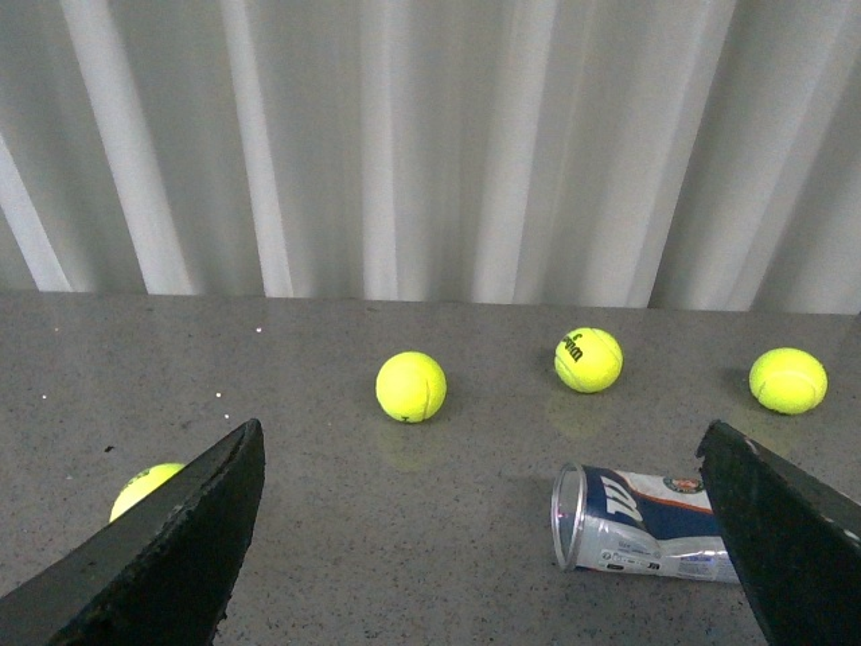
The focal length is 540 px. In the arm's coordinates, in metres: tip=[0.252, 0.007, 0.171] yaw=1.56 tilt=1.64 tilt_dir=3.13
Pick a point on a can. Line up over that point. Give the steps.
Can: pixel (646, 521)
Where the gripper would land: below the picture
Offset right in the picture ≈ 0.146 m
Offset up in the picture ≈ 0.190 m
Picture right, in the arm's axes = (cos(yaw), sin(yaw)) = (cos(1.56), sin(1.56)) = (0.011, 1.000)
Picture up, in the arm's axes = (-sin(yaw), cos(yaw)) = (-1.000, 0.011)
Move = offset right × picture right + offset up × picture up = 0.146 × (0.011, 1.000) + 0.190 × (-1.000, 0.011) = (-0.188, 0.148) m
Goal = tip + move = (0.252, 0.007) + (-0.188, 0.148) = (0.064, 0.155) m
Length of the move = √((-0.188)² + 0.148²) = 0.239 m
Lined up before the move (within 0.02 m)? 0.239 ≥ 0.02, so no
